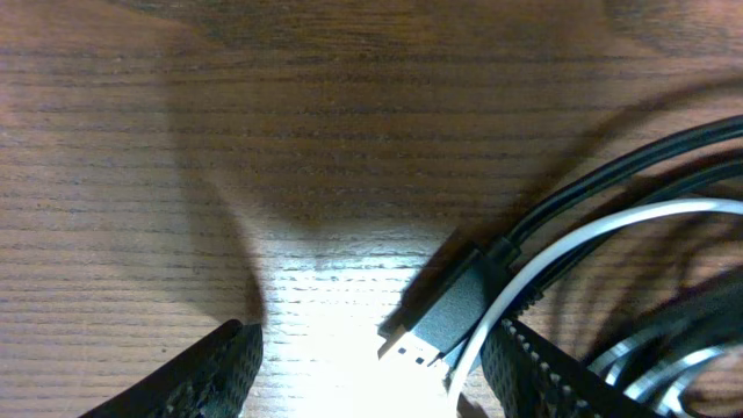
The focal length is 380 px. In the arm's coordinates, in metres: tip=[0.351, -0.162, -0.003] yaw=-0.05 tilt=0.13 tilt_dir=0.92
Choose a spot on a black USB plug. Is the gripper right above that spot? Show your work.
Black USB plug: at (437, 323)
Spot straight below the gripper: (368, 324)
Gap right in the picture ≈ 0.017 m
Gap up in the picture ≈ 0.005 m
Picture right, in the arm's axes = (cos(yaw), sin(yaw)) = (cos(-0.05), sin(-0.05)) = (0.999, -0.050)
Picture up, in the arm's axes = (-sin(yaw), cos(yaw)) = (0.050, 0.999)
Move = gap right × picture right + gap up × picture up = 0.017 × (0.999, -0.050) + 0.005 × (0.050, 0.999) = (0.017, 0.004) m
Target = tip + move = (0.351, -0.162) + (0.017, 0.004) = (0.368, -0.158) m
Length of the move = √(0.017² + 0.004²) = 0.017 m
Lined up (within 0.02 m)? 0.017 < 0.02, so yes
